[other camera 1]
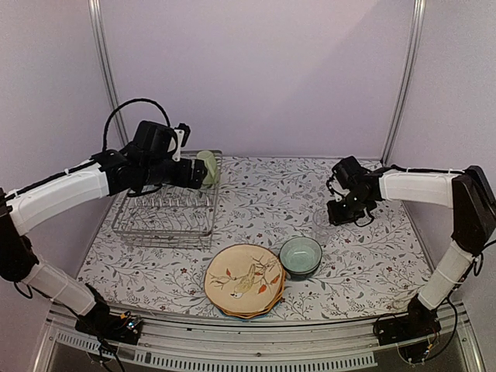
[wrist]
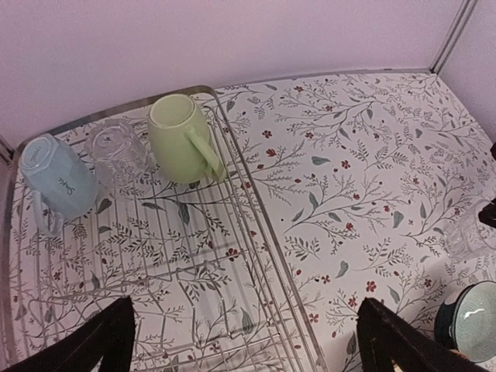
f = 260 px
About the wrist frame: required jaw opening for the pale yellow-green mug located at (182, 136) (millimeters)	73
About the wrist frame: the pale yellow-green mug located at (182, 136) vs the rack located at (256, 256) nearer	pale yellow-green mug
